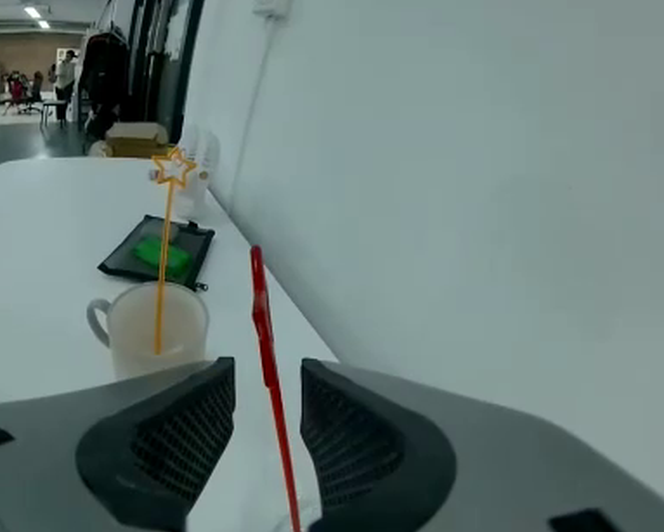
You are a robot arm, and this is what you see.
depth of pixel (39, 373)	5.9 inches
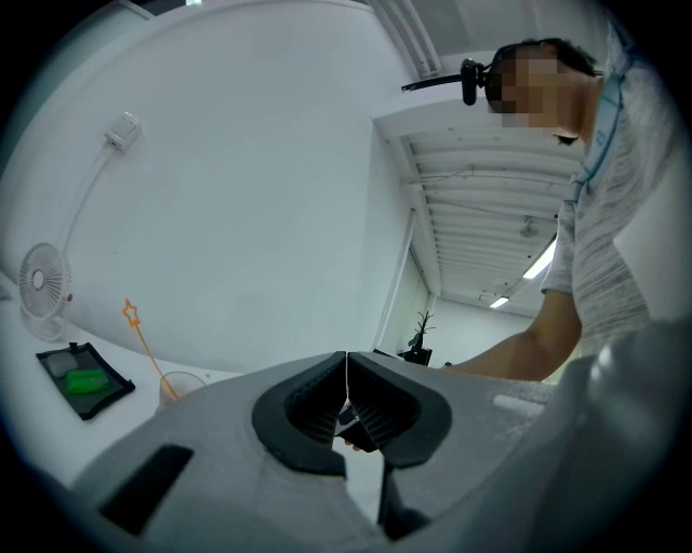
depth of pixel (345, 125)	30.0 inches
